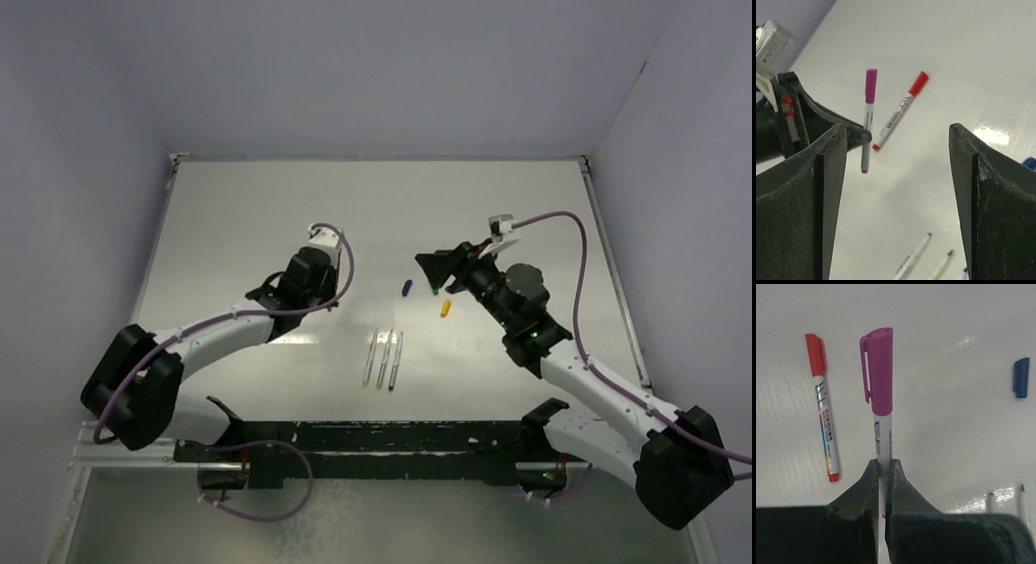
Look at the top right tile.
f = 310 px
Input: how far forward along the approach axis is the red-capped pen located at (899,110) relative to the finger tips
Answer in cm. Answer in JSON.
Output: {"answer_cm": 19.8}
